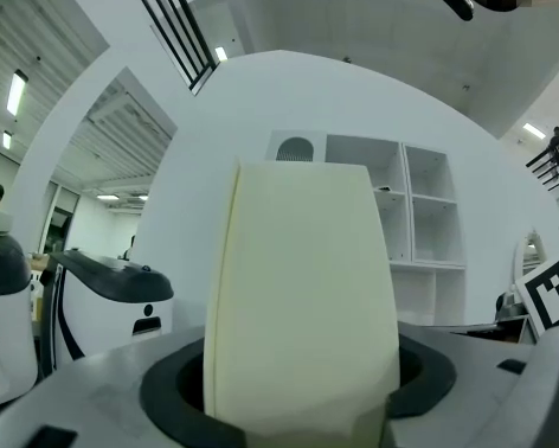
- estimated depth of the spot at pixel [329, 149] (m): 0.95
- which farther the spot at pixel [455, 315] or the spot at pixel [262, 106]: spot at pixel [262, 106]
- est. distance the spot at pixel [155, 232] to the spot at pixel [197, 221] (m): 0.39
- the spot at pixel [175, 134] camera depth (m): 1.54
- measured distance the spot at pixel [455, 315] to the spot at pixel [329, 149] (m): 1.07
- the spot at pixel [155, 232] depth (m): 1.21
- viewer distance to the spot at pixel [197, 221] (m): 1.16
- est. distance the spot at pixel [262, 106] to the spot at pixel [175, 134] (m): 0.88
